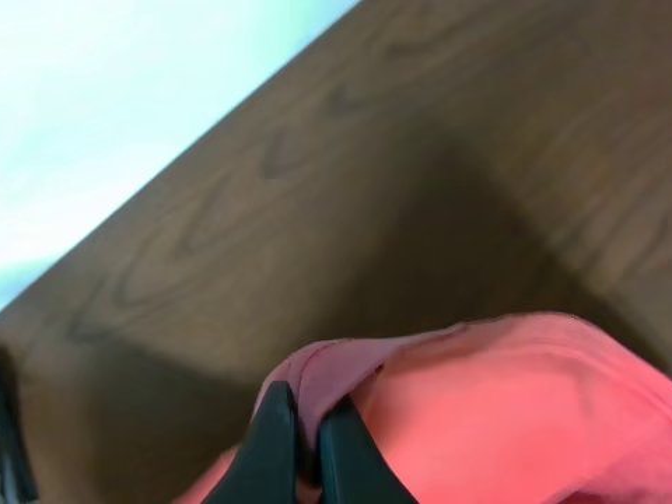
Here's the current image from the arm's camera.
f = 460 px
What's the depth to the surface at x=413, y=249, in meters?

0.399 meters.

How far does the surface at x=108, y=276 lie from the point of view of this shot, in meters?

0.537 meters.

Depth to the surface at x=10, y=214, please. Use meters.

0.447 meters.

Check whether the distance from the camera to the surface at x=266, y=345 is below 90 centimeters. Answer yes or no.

Yes.

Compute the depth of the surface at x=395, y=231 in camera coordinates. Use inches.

16.0 inches.

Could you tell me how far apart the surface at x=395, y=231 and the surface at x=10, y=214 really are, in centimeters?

39.3 centimeters.

